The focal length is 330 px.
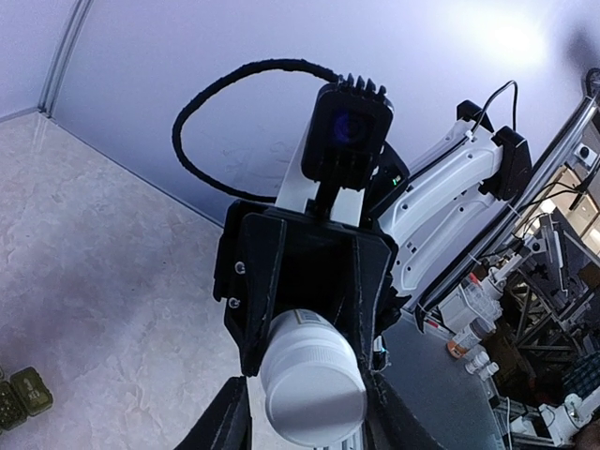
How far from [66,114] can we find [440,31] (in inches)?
31.99

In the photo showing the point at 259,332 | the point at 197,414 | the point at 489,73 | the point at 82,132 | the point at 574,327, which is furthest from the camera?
the point at 574,327

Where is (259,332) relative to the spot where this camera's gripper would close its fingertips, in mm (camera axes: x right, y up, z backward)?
(-16, 14, -15)

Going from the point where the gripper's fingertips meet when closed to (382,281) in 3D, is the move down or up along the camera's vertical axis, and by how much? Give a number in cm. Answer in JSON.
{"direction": "up", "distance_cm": 2.6}

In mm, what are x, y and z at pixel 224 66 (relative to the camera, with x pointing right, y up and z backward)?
(-142, 296, -557)

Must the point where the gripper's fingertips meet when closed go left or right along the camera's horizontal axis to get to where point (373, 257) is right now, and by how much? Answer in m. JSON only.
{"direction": "right", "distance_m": 0.033}

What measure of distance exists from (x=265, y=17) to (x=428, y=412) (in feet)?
2.528

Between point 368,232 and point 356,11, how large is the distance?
49.9cm

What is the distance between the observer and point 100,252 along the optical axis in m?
0.392

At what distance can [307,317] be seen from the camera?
120 mm

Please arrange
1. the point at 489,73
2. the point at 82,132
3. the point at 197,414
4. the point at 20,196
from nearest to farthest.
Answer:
the point at 197,414 → the point at 20,196 → the point at 489,73 → the point at 82,132

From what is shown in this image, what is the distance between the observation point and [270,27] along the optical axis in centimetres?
52.2

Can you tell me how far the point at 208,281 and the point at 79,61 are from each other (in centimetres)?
56.5

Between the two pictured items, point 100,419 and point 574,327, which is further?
point 574,327

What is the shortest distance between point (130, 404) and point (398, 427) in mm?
310

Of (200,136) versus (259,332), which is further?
(200,136)

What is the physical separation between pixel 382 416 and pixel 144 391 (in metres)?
0.311

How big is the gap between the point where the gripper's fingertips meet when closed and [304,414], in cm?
1.6

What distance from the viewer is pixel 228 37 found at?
0.533 m

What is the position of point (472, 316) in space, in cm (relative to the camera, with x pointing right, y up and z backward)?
(44.7, -23.7, -76.7)

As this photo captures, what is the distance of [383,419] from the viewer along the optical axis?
0.227 ft

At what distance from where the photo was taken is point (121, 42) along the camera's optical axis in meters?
0.534

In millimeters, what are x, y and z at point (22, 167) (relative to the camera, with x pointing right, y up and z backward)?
(-447, 93, -393)

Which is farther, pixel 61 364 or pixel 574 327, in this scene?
pixel 574 327

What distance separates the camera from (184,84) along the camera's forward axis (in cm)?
57.5

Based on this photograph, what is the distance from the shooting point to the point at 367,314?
0.126 metres

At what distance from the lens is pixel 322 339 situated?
95 millimetres
